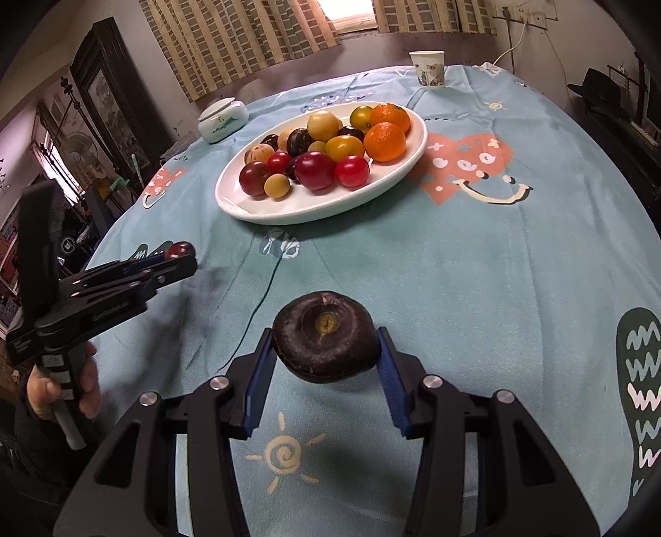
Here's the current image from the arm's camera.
1. How far back from the lens is the paper cup at (x=428, y=62)?
The paper cup at (x=428, y=62) sits about 33.0 centimeters away.
2. How wide should I open the fingers to get around the dark wrinkled fruit at (x=324, y=338)?
Around 4.4 centimeters, I'd say.
3. Between the white plate at (x=310, y=211) and the dark wrinkled fruit at (x=324, y=338), what's closest to the camera?
The dark wrinkled fruit is nearer.
4. Could you tell me how far apart the dark wrinkled fruit at (x=324, y=338) and the paper cup at (x=428, y=62) really are?
~51.5 centimeters
5. What's the length of the vector from the red tomato at (x=352, y=170) to the white plate at (x=310, y=211)?
They're about 6.3 centimeters apart.
